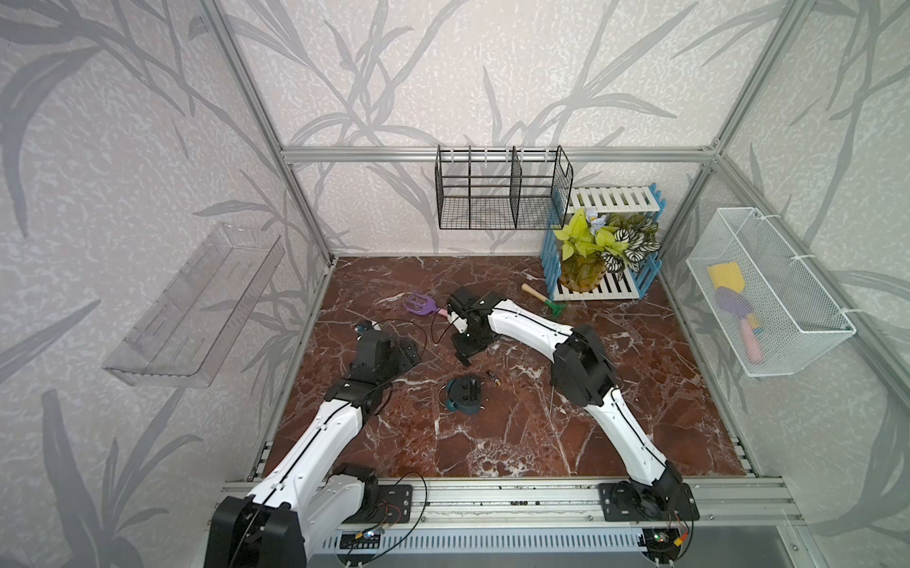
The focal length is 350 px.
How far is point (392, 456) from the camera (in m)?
0.818
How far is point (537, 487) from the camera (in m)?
0.785
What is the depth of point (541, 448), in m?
0.829
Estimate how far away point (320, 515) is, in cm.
51.7
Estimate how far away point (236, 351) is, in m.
0.824
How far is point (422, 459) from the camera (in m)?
0.813
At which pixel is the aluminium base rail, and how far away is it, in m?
(428, 502), 0.765 m
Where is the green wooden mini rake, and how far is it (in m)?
(556, 309), 1.088 m
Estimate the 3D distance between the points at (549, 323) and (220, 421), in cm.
75.0
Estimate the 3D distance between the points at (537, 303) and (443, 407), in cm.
43.6
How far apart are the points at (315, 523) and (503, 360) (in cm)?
57.6
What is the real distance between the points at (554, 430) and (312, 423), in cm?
56.5
